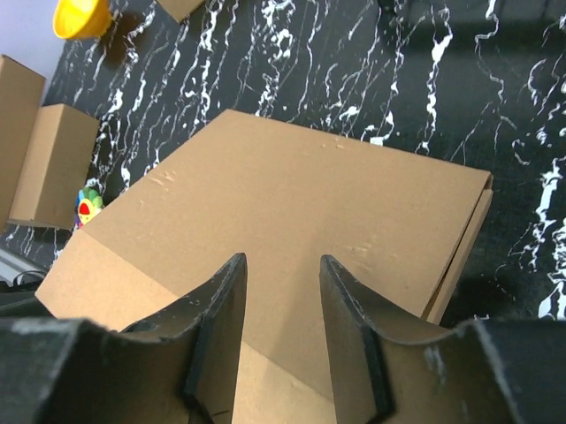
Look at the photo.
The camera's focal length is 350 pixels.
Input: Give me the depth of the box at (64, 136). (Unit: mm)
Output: 517 mm
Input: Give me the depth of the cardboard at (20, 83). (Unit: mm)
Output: 525 mm
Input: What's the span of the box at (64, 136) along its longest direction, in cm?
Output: 18.6 cm
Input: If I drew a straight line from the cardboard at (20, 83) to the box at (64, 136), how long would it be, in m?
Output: 0.110 m
